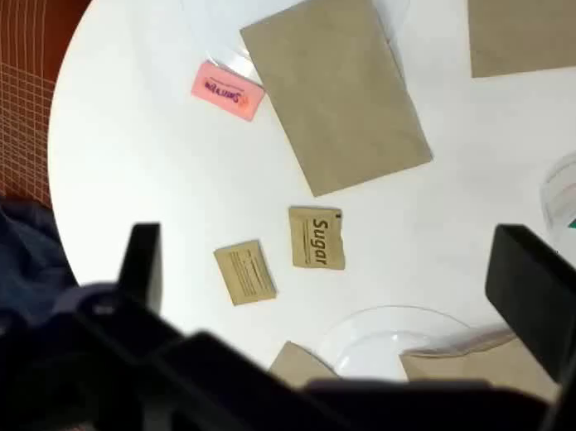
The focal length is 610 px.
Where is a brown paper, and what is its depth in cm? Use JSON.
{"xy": [317, 46], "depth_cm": 48.9}
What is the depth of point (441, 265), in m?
0.541
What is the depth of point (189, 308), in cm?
62.9
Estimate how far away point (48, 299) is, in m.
0.945
